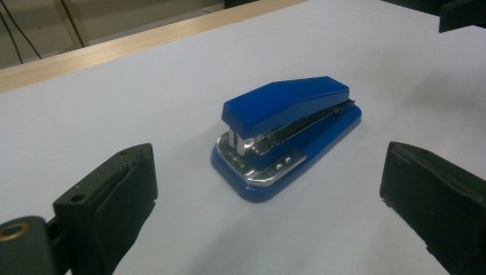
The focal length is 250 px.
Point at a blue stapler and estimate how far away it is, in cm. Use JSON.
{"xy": [289, 118], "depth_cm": 15.7}
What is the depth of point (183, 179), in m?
0.174
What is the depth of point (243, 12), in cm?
45.5
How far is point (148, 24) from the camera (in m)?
1.394
